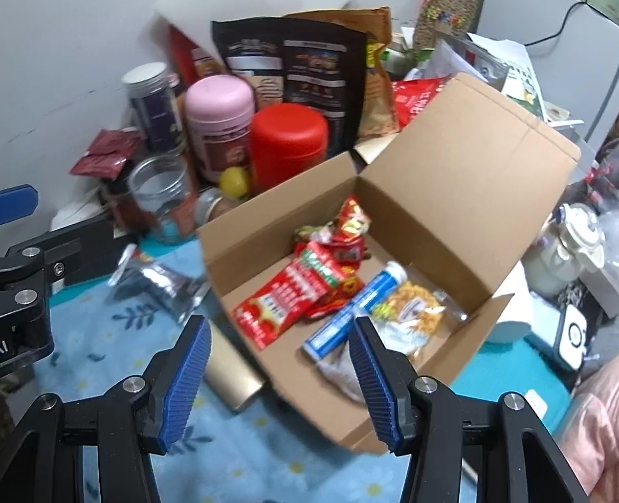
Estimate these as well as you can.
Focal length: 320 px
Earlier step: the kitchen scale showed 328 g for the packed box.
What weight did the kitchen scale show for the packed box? The kitchen scale showed 328 g.
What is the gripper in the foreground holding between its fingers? The gripper isn't holding anything between its fingers.
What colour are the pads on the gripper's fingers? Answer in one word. Blue
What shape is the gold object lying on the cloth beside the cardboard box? It is shaped like a cylinder.
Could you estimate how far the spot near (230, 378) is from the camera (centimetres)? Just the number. 30
